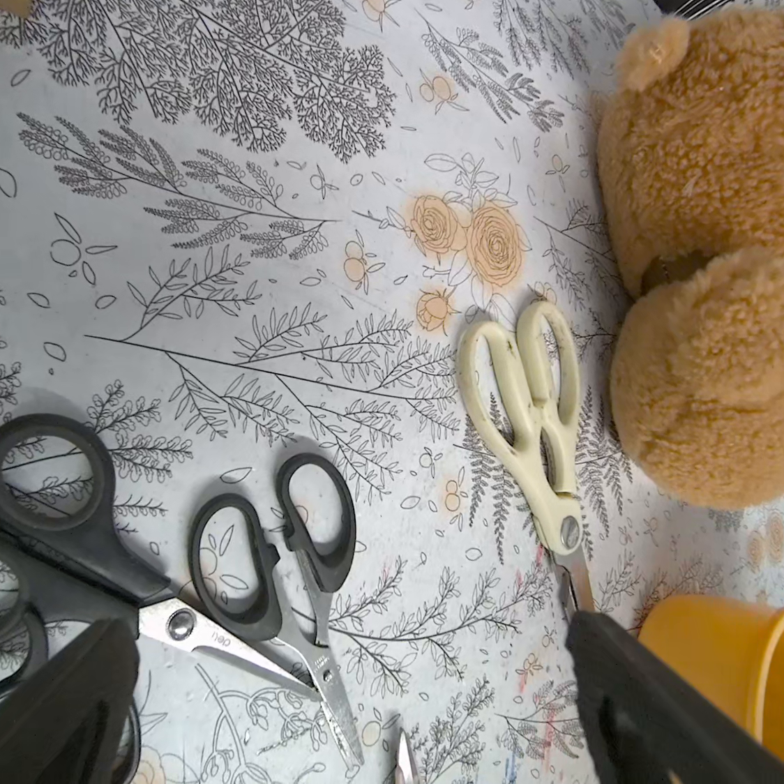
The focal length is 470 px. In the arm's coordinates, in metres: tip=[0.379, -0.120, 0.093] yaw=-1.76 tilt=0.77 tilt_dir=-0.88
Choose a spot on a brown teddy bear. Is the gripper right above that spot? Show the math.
Brown teddy bear: at (778, 123)
Going straight down, the gripper lands at: (217, 543)
Offset right in the picture ≈ 0.223 m
Offset up in the picture ≈ 0.165 m
Picture right, in the arm's axes = (cos(yaw), sin(yaw)) = (cos(-1.76), sin(-1.76)) = (-0.188, -0.982)
Picture up, in the arm's axes = (-sin(yaw), cos(yaw)) = (0.982, -0.188)
Move = offset right * picture right + offset up * picture up = 0.223 * (-0.188, -0.982) + 0.165 * (0.982, -0.188) = (0.120, -0.250) m
Target = tip + move = (0.379, -0.120) + (0.120, -0.250) = (0.499, -0.370) m
Distance to move = sqrt(0.120^2 + (-0.250)^2) = 0.277 m
Lined up (within 0.02 m)? 0.277 >= 0.02, so no
